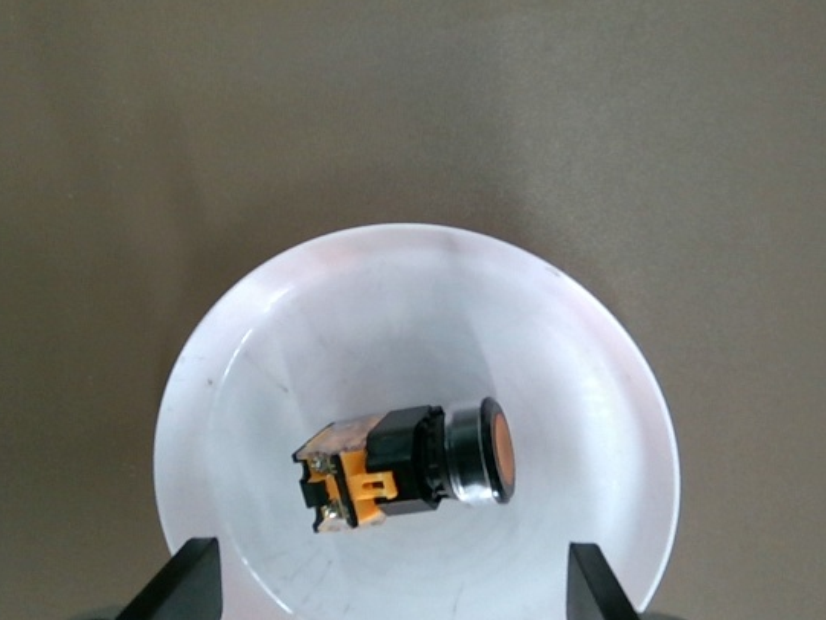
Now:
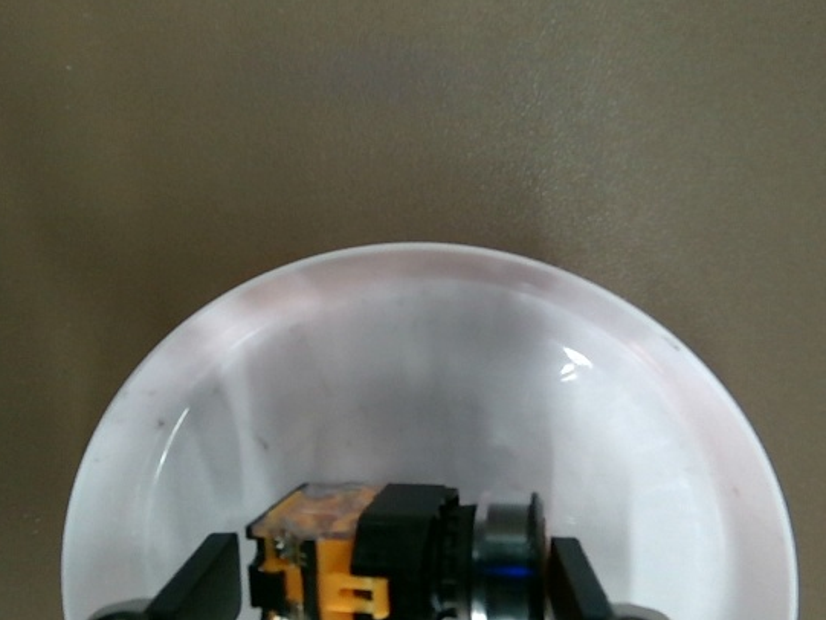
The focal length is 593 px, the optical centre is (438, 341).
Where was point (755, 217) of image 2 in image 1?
[624, 174]
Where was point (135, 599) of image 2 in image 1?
[210, 512]
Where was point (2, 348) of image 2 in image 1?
[93, 342]
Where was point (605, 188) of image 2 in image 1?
[509, 167]
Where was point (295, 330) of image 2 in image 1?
[297, 301]
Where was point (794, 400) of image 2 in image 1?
[677, 309]
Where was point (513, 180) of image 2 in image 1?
[441, 171]
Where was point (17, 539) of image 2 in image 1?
[120, 482]
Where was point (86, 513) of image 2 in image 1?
[166, 450]
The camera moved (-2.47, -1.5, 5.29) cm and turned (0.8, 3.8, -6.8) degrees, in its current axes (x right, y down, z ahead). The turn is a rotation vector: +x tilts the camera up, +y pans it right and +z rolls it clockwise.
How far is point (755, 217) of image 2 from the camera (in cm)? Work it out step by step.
In image 1: (624, 174)
Lens distortion: small
Corrected for the turn = (624, 174) rotated by (-0.8, -3.8, 6.8) degrees = (599, 206)
Shift in x = 599 − 755 = -156 px
Pixels from centre = 599 − 438 = 161 px
Depth = (focal length × move right − pixels from centre × move ahead) ÷ shift = (593 × (-2.47) − 161 × 5.29) ÷ (-156) = (-1464.71 − 851.69) ÷ (-156) = -2316.4 ÷ (-156) = 14.8 cm
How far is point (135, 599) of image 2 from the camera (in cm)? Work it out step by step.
In image 1: (210, 512)
Lens distortion: small
Corrected for the turn = (210, 512) rotated by (-0.8, -3.8, 6.8) degrees = (143, 495)
Shift in y = 495 − 599 = -104 px
Pixels from centre = 495 − 341 = 154 px
Depth = (focal length × move down − pixels from centre × move ahead) ÷ shift = (593 × (-1.5) − 154 × 5.29) ÷ (-104) = (-889.5 − 814.66) ÷ (-104) = -1704.16 ÷ (-104) = 16.4 cm
